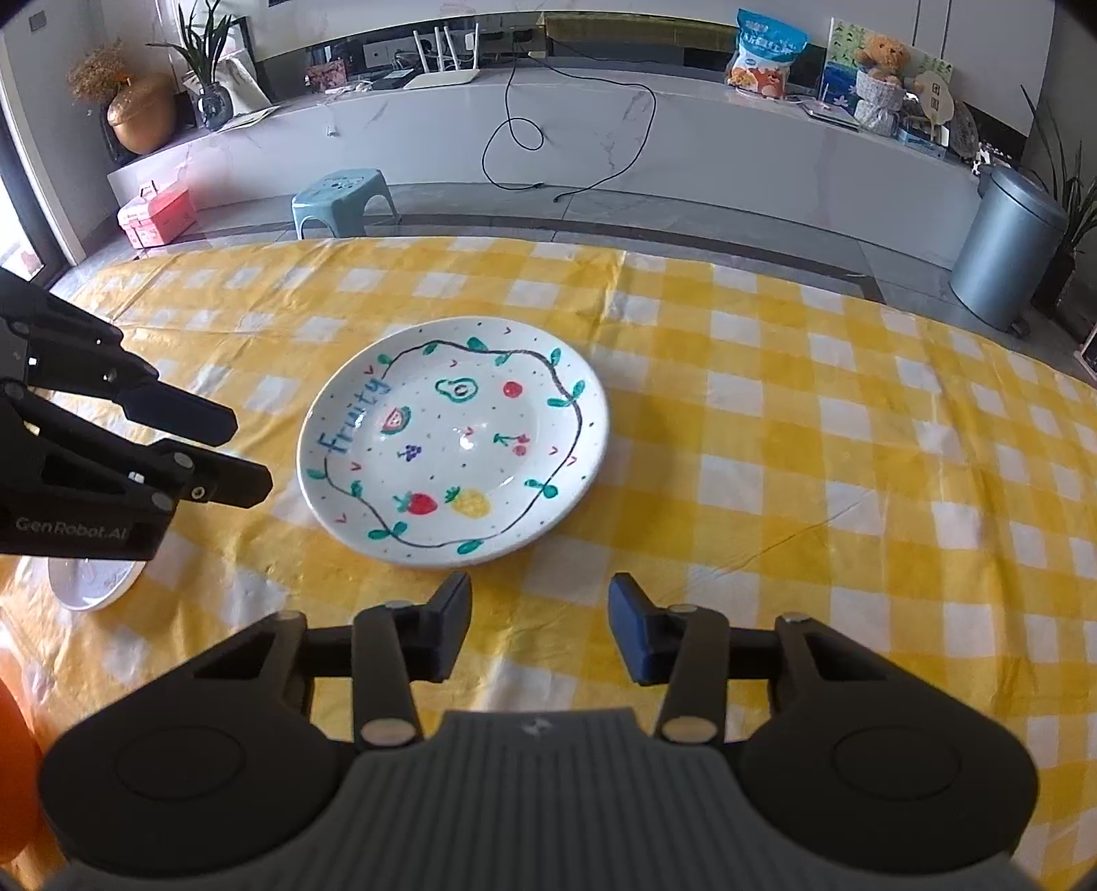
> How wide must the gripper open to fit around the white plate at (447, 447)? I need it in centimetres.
14.8
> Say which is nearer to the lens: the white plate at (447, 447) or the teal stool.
white plate
